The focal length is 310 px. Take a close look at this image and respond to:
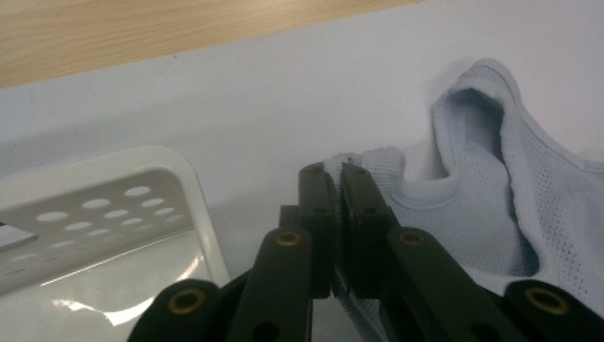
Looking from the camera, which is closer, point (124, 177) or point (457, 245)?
point (124, 177)

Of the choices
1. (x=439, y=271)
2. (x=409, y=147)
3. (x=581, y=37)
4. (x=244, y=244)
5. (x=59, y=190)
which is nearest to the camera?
(x=439, y=271)

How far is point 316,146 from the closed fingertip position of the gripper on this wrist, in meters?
0.10

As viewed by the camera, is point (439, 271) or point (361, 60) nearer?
point (439, 271)

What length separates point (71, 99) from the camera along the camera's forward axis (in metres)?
0.20

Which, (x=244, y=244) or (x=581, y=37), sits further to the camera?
(x=581, y=37)

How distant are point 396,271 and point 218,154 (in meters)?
0.15

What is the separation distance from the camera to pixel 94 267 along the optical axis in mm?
168

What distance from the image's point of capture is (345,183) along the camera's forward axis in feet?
0.33

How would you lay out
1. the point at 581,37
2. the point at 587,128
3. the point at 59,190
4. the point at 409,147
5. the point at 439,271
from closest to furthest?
the point at 439,271, the point at 59,190, the point at 409,147, the point at 587,128, the point at 581,37

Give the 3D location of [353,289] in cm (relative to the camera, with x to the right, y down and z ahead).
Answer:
(1.4, 3.2, 8.3)

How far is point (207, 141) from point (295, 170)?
0.06m

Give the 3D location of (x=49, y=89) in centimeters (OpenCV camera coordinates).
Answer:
(-16.1, -5.2, 19.5)

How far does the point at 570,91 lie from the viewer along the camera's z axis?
0.826 feet

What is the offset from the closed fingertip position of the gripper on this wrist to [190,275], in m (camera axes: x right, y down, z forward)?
(-0.072, 0.051, 0.059)

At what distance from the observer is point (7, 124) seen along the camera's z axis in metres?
0.19

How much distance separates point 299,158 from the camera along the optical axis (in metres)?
0.20

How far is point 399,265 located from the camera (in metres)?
0.07

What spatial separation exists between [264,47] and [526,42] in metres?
0.22

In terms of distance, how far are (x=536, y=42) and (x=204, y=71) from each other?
10.87 inches

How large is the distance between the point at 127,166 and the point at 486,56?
0.27 metres

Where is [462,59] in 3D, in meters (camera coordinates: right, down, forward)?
(0.128, -0.090, 0.247)

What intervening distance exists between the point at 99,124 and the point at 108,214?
0.10m

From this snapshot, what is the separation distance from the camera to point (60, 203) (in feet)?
0.34

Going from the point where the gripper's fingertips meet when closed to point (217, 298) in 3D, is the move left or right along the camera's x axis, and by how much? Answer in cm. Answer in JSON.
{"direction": "left", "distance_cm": 2.6}

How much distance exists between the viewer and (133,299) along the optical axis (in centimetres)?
16.6

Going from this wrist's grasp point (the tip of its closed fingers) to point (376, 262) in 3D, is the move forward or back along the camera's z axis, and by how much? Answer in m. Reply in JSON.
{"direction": "back", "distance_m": 0.034}
